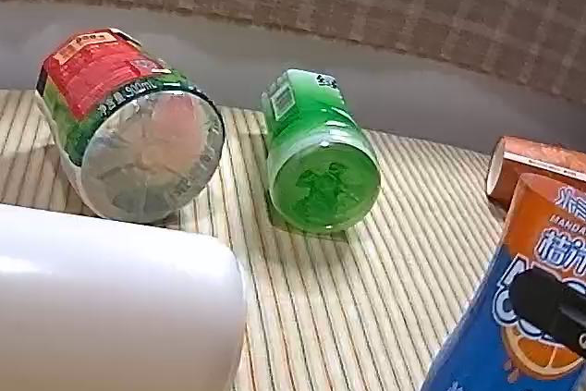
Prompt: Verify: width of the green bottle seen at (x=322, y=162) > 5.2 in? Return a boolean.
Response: false

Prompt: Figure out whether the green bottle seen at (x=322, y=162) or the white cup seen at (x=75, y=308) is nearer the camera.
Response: The white cup sits closer.

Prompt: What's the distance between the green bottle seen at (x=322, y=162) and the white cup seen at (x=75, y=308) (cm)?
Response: Best guess: 17 cm.

